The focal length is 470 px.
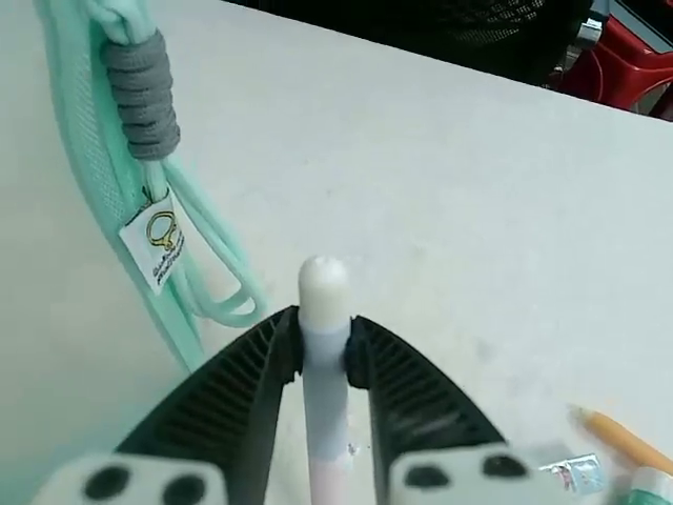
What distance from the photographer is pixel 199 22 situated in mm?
388

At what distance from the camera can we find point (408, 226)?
315 mm

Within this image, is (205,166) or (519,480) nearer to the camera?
(519,480)

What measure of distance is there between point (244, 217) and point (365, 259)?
81 millimetres

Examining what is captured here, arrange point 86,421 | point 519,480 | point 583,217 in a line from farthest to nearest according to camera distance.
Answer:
point 583,217
point 86,421
point 519,480

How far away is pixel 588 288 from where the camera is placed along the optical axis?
0.31m

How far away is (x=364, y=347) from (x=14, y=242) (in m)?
0.25

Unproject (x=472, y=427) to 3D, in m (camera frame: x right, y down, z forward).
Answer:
(0.023, 0.033, 0.089)

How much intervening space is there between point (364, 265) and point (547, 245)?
12.9cm

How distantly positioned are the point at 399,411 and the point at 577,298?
0.826ft

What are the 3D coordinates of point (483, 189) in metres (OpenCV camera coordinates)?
(0.097, -0.045, 0.342)

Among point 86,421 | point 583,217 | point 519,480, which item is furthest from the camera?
point 583,217

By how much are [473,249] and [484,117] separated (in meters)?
0.13

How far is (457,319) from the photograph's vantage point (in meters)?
0.29

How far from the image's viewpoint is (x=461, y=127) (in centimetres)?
37.1

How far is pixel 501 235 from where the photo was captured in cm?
32.3

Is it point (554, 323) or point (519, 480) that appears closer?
point (519, 480)

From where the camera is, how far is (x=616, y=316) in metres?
0.30

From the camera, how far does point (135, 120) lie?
0.13 metres

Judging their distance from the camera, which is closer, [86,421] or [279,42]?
[86,421]

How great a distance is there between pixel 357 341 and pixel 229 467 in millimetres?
51

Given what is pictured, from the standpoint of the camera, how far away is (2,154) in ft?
0.99

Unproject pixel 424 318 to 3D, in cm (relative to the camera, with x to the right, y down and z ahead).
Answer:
(4.6, 3.9, 28.4)
